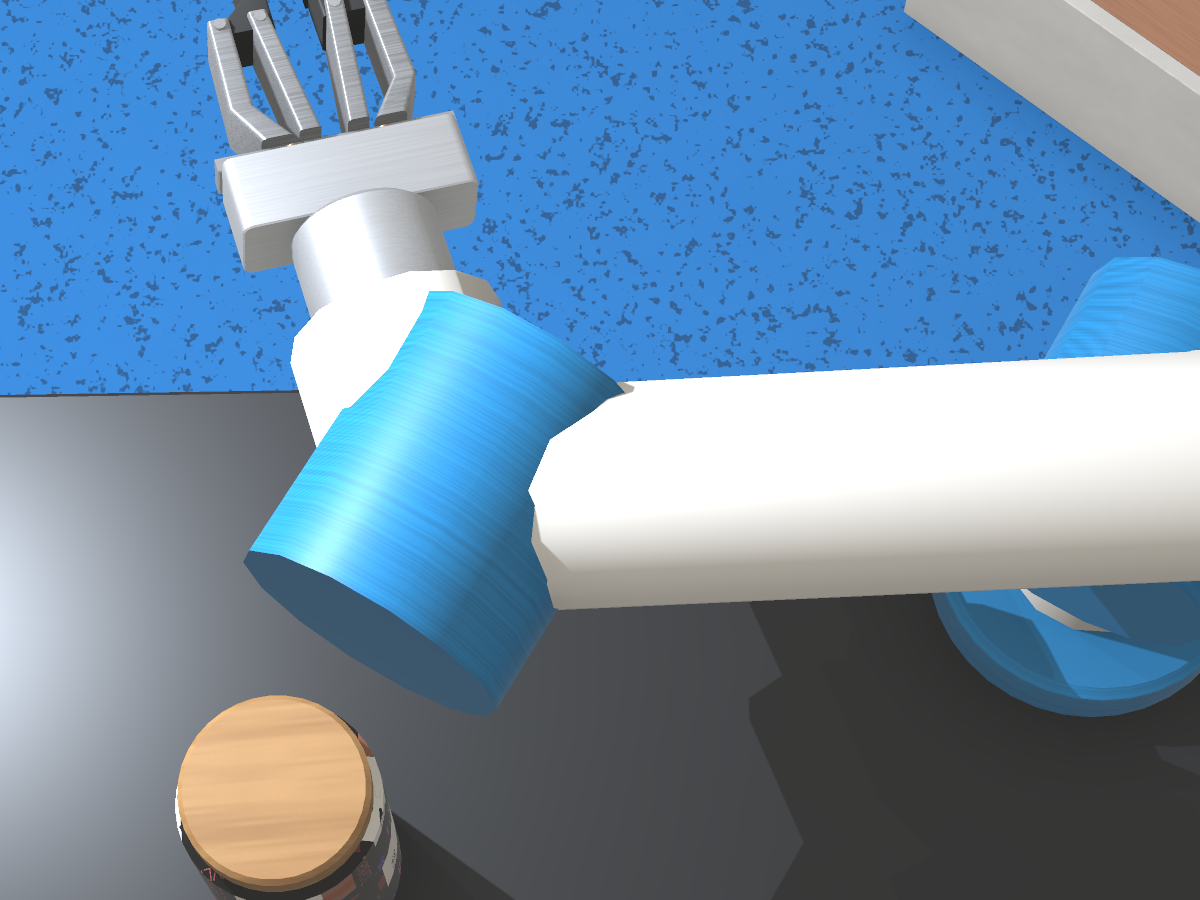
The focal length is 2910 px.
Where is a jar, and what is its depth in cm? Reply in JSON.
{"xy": [286, 806], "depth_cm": 103.6}
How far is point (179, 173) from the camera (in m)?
2.10
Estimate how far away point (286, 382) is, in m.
2.05
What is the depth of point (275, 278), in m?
2.07
